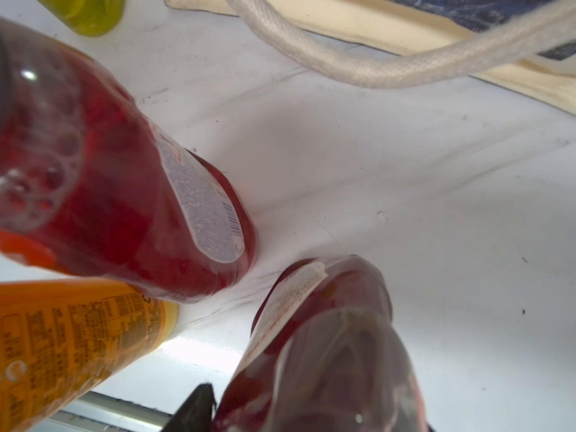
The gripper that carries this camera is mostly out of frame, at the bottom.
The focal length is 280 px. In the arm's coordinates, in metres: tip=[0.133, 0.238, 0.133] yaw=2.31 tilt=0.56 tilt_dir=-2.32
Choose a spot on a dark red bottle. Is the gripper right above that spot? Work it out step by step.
Dark red bottle: at (37, 156)
Spot straight below the gripper: (305, 329)
Gap right in the image ≈ -0.047 m
Gap up in the image ≈ 0.061 m
Image right, in the arm's axes = (cos(yaw), sin(yaw)) = (cos(2.31), sin(2.31)) = (-0.674, 0.739)
Image up, in the arm's axes = (-sin(yaw), cos(yaw)) = (-0.739, -0.674)
Move = gap right · image right + gap up · image up = -0.047 · (-0.674, 0.739) + 0.061 · (-0.739, -0.674) = (-0.013, -0.076) m
Goal = tip + move = (0.133, 0.238) + (-0.013, -0.076) = (0.120, 0.162) m
Length of the move = √((-0.013)² + (-0.076)²) = 0.077 m
Lined up (within 0.02 m)? 0.077 ≥ 0.02, so no
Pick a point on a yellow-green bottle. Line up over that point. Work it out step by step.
Yellow-green bottle: at (90, 18)
Spot straight below the gripper: (305, 329)
Gap right in the image ≈ -0.173 m
Gap up in the image ≈ 0.228 m
Image right, in the arm's axes = (cos(yaw), sin(yaw)) = (cos(2.31), sin(2.31)) = (-0.674, 0.739)
Image up, in the arm's axes = (-sin(yaw), cos(yaw)) = (-0.739, -0.674)
Move = gap right · image right + gap up · image up = -0.173 · (-0.674, 0.739) + 0.228 · (-0.739, -0.674) = (-0.052, -0.282) m
Goal = tip + move = (0.133, 0.238) + (-0.052, -0.282) = (0.081, -0.044) m
Length of the move = √((-0.052)² + (-0.282)²) = 0.287 m
Lined up to begin with (within 0.02 m)? 0.287 ≥ 0.02, so no
